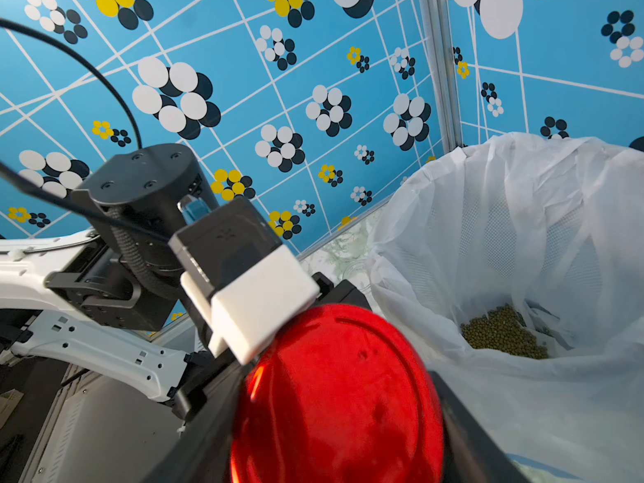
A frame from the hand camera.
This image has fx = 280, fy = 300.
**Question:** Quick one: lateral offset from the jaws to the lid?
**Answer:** Maybe 4 mm right.

